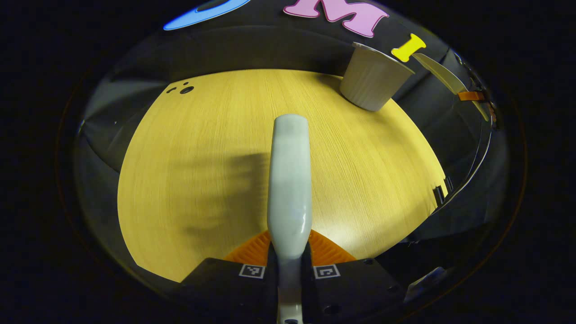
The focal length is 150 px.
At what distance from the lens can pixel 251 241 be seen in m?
0.104

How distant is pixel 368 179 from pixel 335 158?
0.287 ft

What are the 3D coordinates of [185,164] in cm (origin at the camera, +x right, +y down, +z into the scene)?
(-19.5, -0.1, 22.5)

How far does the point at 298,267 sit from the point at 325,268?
3.0cm

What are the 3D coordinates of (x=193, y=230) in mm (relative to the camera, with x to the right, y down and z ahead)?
(-151, 119, 174)

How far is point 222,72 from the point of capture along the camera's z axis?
40.7cm

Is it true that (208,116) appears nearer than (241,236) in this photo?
No

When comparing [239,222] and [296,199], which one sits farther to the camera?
[239,222]

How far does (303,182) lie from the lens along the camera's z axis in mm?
108

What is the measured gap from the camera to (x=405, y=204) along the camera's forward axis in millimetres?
249

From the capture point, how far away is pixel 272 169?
114 mm

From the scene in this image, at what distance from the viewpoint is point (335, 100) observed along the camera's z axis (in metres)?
0.387

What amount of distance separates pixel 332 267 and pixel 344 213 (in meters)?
0.182

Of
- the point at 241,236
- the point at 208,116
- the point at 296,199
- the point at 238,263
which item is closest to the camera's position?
the point at 238,263

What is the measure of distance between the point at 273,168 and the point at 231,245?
0.541 feet

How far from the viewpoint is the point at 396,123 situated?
0.402 meters

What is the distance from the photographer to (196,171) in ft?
0.733

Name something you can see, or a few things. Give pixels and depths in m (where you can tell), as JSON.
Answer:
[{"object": "dustpan", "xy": [438, 73]}, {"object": "wooden desktop", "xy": [197, 153], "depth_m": 0.240}, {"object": "bin", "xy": [372, 80], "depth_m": 0.286}, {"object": "small pale broom", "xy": [289, 176], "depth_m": 0.108}]
